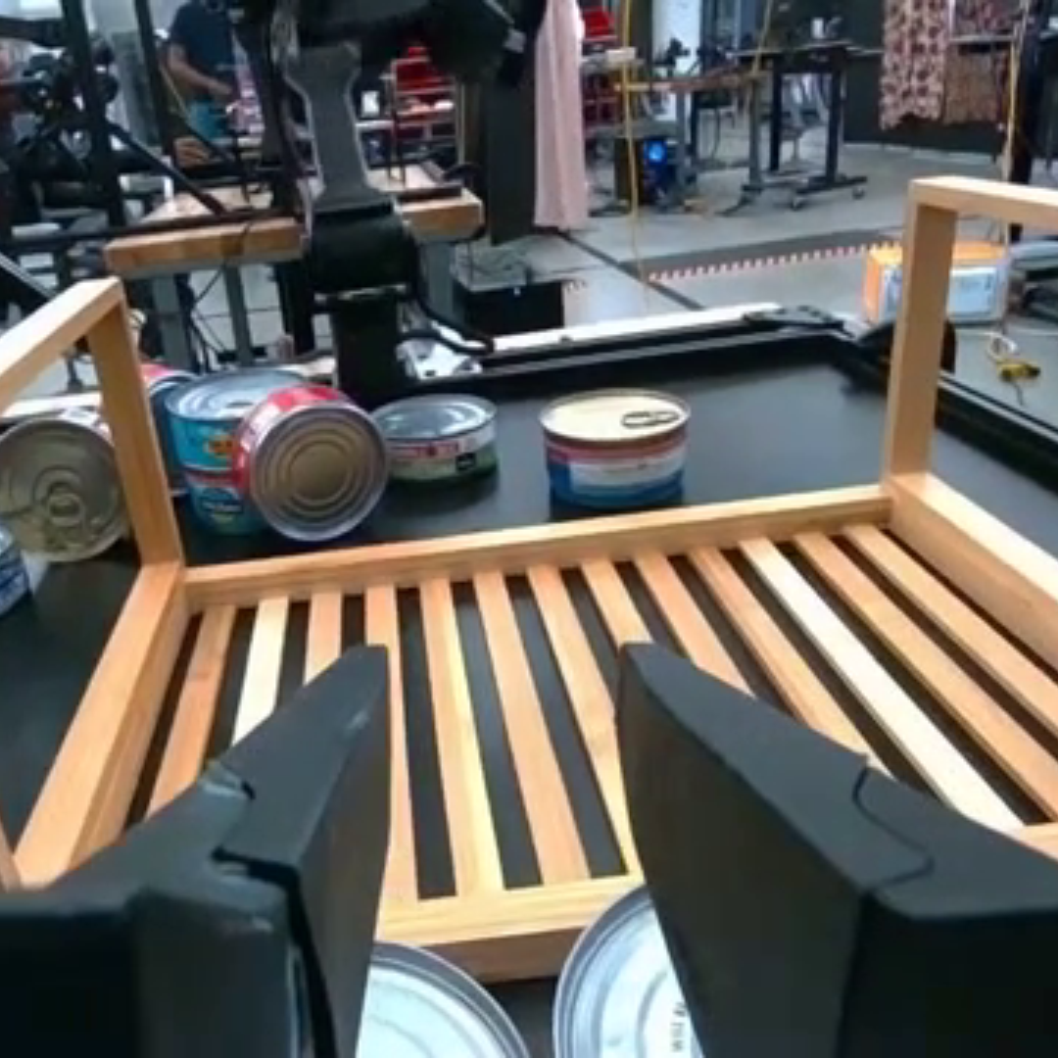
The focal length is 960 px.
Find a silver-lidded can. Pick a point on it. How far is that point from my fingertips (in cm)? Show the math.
Where the fingertips would meet: at (496, 693), depth: about 10.9 cm
Silver-lidded can: at (51, 471), depth: about 54.9 cm
Ahead = object depth - fingertip depth = 54.9 - 10.9 = 44.0 cm
Right of the fingertips: about -21.3 cm
Down from the fingertips: about -5.3 cm
Distance = sqrt(ahead^2 + right^2 + down^2) = sqrt(44.0^2 + (-21.3)^2 + (-5.3)^2) = 49.2 cm
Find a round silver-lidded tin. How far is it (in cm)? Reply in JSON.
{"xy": [439, 427], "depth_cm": 60.8}
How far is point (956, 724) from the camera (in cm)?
35.6
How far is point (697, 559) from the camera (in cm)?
47.9
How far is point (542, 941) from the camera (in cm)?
27.4
